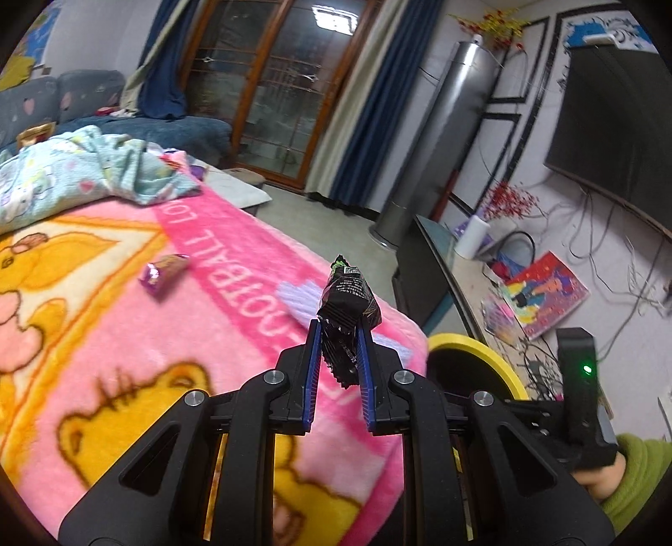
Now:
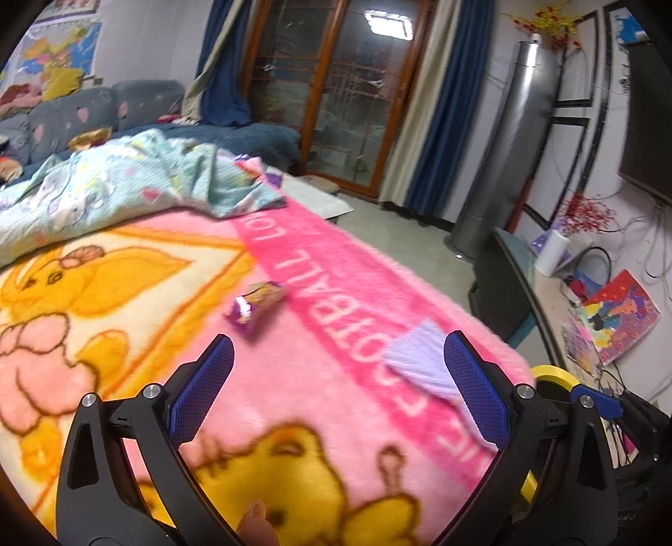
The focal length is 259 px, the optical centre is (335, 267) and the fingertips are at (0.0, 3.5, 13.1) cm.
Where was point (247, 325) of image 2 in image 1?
[155, 286]
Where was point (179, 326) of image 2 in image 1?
[106, 291]
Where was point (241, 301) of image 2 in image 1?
[151, 267]
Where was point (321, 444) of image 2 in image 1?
[208, 379]
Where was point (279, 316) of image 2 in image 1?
[183, 281]
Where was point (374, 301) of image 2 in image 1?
[266, 270]
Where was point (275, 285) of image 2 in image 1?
[181, 257]
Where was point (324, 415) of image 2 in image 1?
[212, 356]
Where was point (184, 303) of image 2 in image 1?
[110, 273]
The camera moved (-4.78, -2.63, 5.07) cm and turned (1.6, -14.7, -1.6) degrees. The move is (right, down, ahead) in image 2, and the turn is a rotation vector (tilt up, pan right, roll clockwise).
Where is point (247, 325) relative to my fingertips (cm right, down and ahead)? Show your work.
Same point in image 1: (155, 286)
Lens distortion: significant, but it mostly cancels in the depth
Corrected for the turn = (155, 286) rotated by (-1.6, 14.7, 1.6) degrees = (240, 287)
Disparity in y = 287 - 325 = -38 px
Pixels from centre = 287 - 267 = 20 px
Depth = (focal length * move down - pixels from centre * move ahead) / disparity = (259 * (-2.63) - 20 * 5.07) / (-38) = (-681.17 - 101.4) / (-38) = -782.57 / (-38) = 20.6 cm
Right of the camera ≈ -7.4 cm
Down from the camera ≈ 4.9 cm
From the fingertips = (right, down, depth) - fingertips = (-7.4, 4.9, 20.6) - (0.0, 3.5, 13.1) = (-7.4, 1.4, 7.5) cm
Would the fingertips close on that exact spot? no
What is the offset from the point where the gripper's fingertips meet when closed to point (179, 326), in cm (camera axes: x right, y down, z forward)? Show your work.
Same point in image 1: (106, 291)
Lens distortion: too large to triangulate
Depth by eye ≈ 19.4 cm
Right of the camera ≈ -13.7 cm
Down from the camera ≈ 5.2 cm
From the fingertips = (right, down, depth) - fingertips = (-13.7, 5.2, 19.4) - (0.0, 3.5, 13.1) = (-13.7, 1.7, 6.3) cm
Would the fingertips close on that exact spot? no
